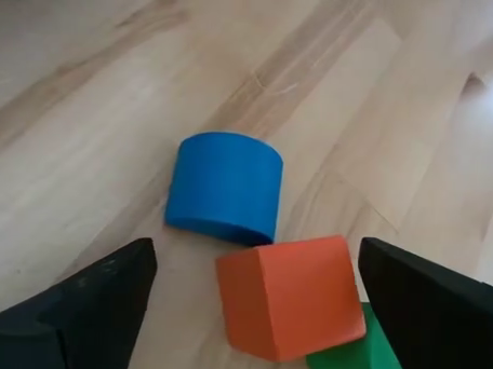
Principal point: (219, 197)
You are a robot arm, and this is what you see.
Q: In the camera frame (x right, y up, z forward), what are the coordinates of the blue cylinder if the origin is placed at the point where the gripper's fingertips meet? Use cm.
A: (-0.9, 1.7, -1.2)
